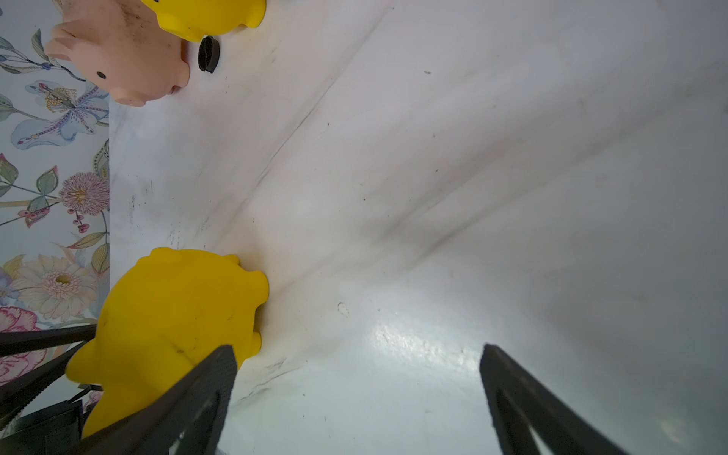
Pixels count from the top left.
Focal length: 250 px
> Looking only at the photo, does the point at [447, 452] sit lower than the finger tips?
Yes.
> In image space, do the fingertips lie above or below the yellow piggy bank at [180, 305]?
Below.
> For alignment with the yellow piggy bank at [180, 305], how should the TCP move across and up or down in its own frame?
Left: 0.118 meters / down: 0.037 meters.
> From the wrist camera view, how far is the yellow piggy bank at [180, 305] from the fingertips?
0.140 meters.
